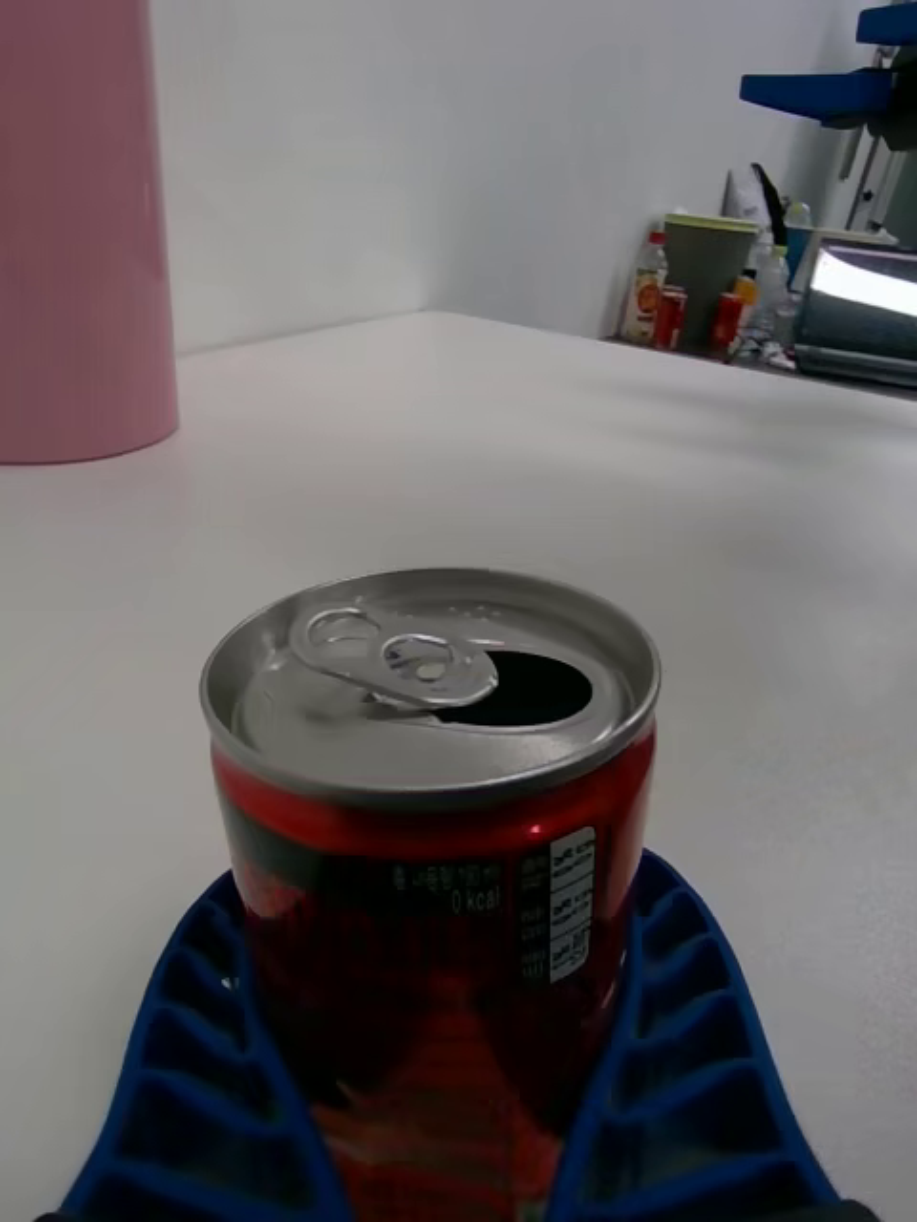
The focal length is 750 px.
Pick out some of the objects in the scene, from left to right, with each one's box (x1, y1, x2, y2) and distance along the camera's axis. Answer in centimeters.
1. pink cylinder: [0, 0, 178, 462], 39.0 cm
2. clear plastic bottle: [621, 227, 669, 344], 150.1 cm
3. gray bin: [665, 214, 758, 351], 153.9 cm
4. clear plastic bottle: [745, 246, 789, 344], 179.3 cm

